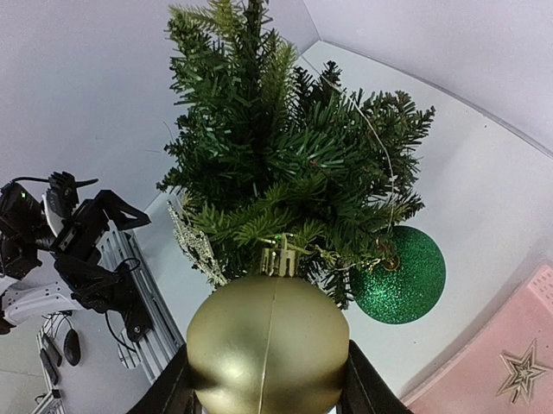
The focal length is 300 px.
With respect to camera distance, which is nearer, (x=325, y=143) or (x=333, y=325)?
(x=333, y=325)

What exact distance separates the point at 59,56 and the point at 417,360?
0.770 meters

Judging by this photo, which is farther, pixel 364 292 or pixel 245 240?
pixel 364 292

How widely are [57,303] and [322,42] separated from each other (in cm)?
86.6

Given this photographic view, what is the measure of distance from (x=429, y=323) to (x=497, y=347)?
0.363 ft

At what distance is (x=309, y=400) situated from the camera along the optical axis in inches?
2.64

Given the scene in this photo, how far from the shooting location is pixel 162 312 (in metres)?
0.572

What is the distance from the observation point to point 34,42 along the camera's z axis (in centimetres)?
35.1

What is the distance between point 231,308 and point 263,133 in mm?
136

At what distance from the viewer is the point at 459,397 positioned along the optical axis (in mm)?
293

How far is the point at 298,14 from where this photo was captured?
2.069 ft

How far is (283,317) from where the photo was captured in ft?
0.245

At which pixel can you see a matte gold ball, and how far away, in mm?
[269, 346], 70 mm

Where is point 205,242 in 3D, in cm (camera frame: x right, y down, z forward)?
(-3.5, 1.9, 15.8)

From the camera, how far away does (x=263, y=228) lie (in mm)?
129

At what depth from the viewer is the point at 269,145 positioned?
19.1 centimetres

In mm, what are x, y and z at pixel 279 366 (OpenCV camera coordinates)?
(2, 40, 68)

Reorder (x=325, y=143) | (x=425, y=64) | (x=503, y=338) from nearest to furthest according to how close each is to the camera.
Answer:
(x=325, y=143)
(x=503, y=338)
(x=425, y=64)
